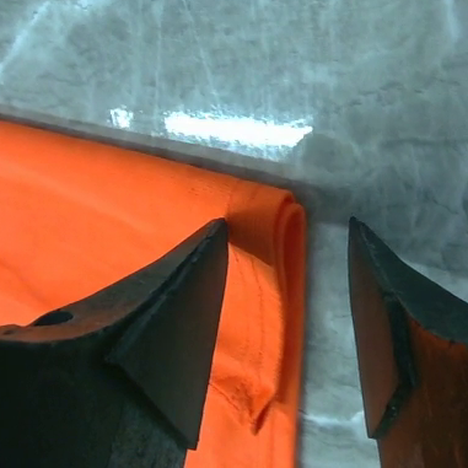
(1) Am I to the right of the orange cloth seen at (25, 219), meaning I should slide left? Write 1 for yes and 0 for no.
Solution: 1
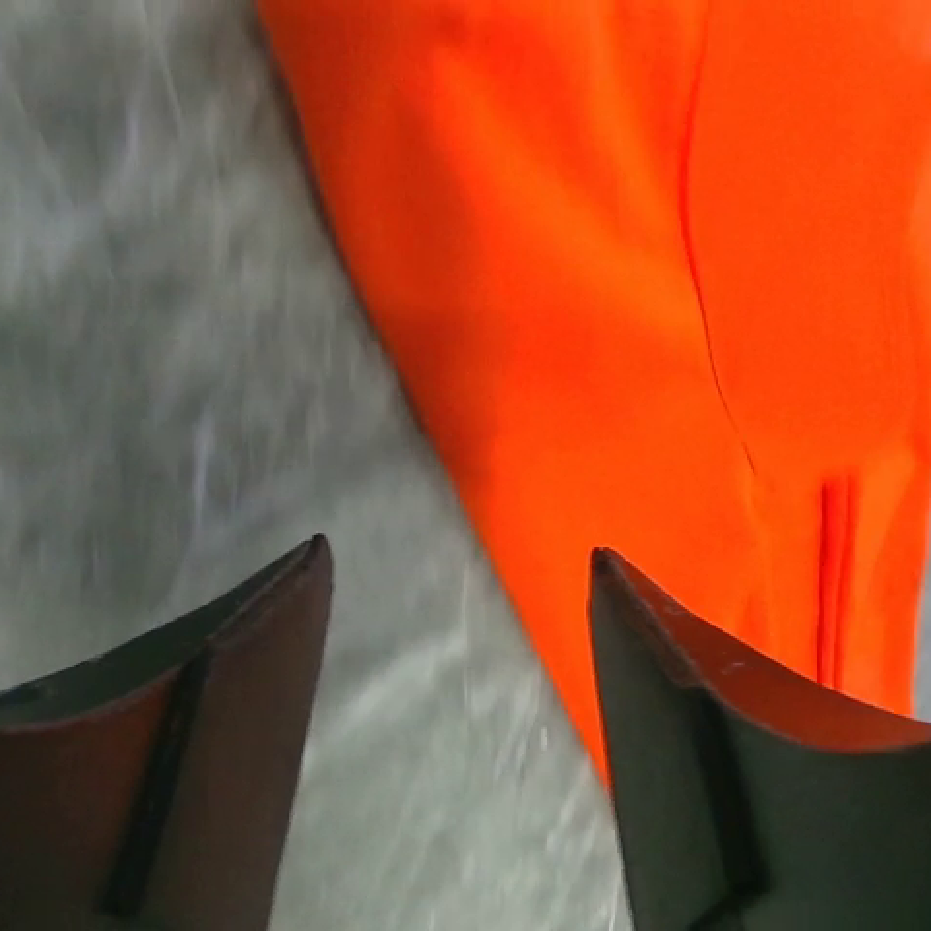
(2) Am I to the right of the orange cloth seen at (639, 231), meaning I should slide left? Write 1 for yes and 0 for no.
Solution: 0
